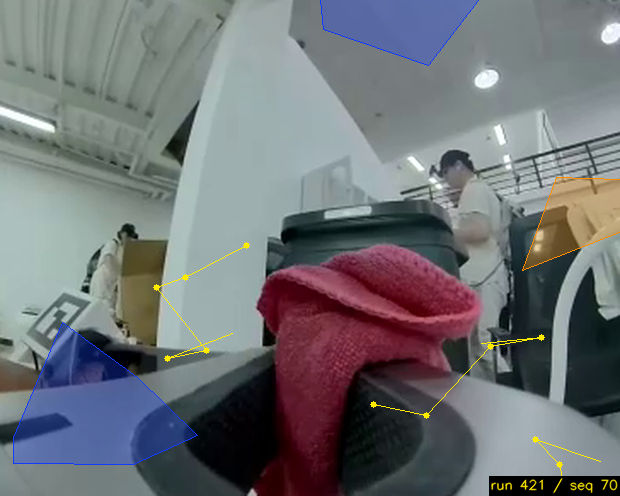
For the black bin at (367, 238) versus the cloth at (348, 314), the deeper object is the black bin.
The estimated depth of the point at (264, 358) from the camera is 9.7 cm.
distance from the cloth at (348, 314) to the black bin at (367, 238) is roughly 62.1 cm
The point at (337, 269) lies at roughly 10.1 cm from the camera.
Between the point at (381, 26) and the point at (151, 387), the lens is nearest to the point at (151, 387).
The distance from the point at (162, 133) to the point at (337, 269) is 327.3 cm.
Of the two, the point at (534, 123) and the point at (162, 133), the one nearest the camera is the point at (162, 133).
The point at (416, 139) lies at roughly 524.3 cm from the camera.
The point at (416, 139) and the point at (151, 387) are 624.7 cm apart.
